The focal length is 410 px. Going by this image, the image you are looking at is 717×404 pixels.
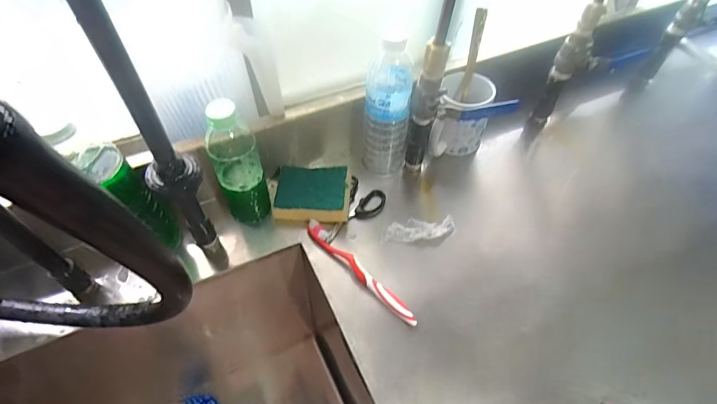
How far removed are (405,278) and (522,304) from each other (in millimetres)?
141

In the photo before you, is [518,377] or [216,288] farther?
[216,288]

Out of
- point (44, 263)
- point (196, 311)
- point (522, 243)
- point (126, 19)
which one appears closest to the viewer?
point (44, 263)

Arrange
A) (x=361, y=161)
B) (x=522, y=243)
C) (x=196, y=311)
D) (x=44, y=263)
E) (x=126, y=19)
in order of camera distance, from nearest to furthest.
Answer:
(x=44, y=263) → (x=126, y=19) → (x=522, y=243) → (x=361, y=161) → (x=196, y=311)

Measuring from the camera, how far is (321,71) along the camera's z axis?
2.094 feet

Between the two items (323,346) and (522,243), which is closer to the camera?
(522,243)

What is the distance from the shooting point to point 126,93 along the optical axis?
334 millimetres

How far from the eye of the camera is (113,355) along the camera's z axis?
2.386 feet

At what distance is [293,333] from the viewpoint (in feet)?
2.615

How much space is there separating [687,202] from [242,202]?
60.3cm

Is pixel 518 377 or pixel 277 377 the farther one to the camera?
pixel 277 377

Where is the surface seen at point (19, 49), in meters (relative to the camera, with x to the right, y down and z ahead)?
(-0.392, -0.176, 0.476)

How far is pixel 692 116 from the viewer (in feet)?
2.340

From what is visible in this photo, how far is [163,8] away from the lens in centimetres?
48.8

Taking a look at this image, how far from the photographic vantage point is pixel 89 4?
27.7cm

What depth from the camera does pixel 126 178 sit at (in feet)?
1.462

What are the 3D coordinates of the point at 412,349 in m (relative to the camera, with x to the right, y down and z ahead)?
(0.062, 0.167, 0.468)

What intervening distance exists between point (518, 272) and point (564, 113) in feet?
1.550

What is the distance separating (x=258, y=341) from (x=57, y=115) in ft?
1.627

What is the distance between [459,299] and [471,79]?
1.045ft

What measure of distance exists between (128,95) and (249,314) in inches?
21.26

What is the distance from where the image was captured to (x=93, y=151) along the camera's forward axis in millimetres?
434

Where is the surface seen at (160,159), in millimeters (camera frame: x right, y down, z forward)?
(-189, -40, 393)
